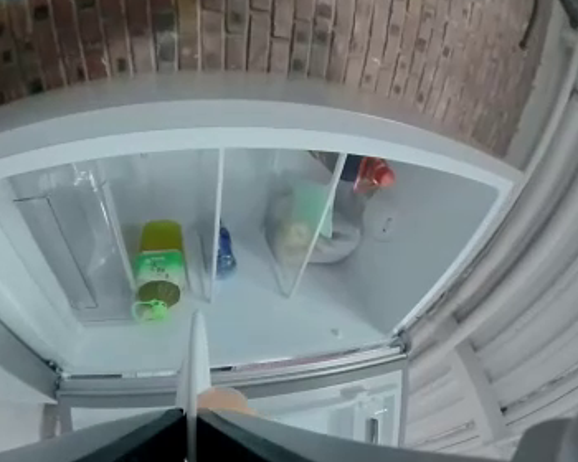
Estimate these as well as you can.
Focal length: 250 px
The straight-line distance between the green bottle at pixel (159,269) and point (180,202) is 10.4 in.
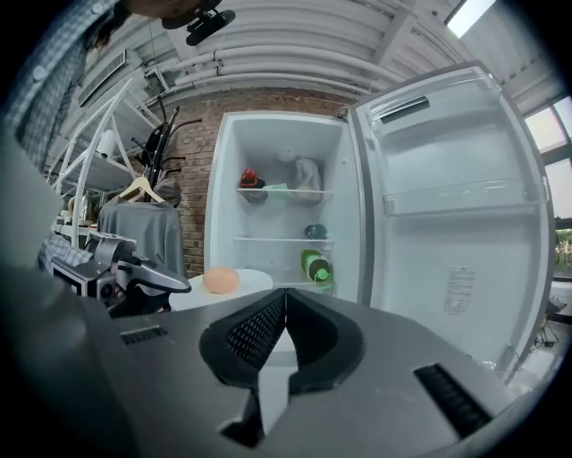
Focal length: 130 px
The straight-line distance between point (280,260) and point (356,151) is 26.0 in.
